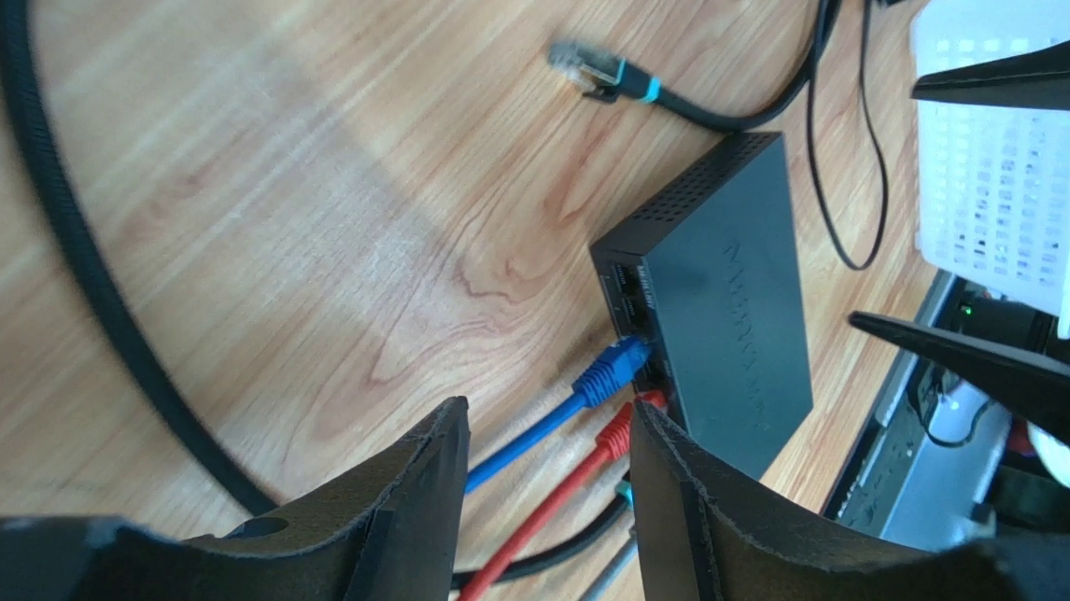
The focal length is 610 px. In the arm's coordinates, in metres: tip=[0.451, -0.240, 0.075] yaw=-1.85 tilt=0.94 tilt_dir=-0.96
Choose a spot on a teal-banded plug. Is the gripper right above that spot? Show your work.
Teal-banded plug: at (605, 70)
Where the gripper would land: (438, 376)
Error right in the picture ≈ 0.060 m
Error up in the picture ≈ 0.097 m
Picture right, in the arm's axes = (cos(yaw), sin(yaw)) = (cos(-1.85), sin(-1.85)) = (-0.276, -0.961)
Picture up, in the arm's axes = (-sin(yaw), cos(yaw)) = (0.961, -0.276)
Move = error right * picture right + error up * picture up = 0.060 * (-0.276, -0.961) + 0.097 * (0.961, -0.276) = (0.077, -0.084) m
Goal = tip + move = (0.451, -0.240) + (0.077, -0.084) = (0.528, -0.324) m
Distance to move = sqrt(0.077^2 + (-0.084)^2) = 0.114 m
Lined up (within 0.02 m)? 0.114 >= 0.02, so no
